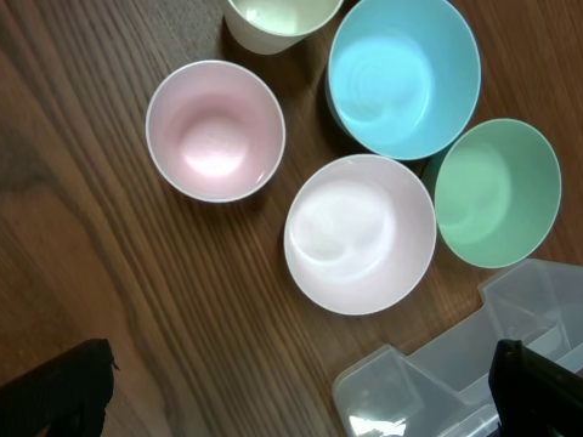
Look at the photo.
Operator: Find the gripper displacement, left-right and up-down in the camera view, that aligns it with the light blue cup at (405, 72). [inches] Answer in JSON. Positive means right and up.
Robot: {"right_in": 3.3, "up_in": 1.5}
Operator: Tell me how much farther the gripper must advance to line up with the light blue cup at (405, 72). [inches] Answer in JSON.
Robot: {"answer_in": 10.8}
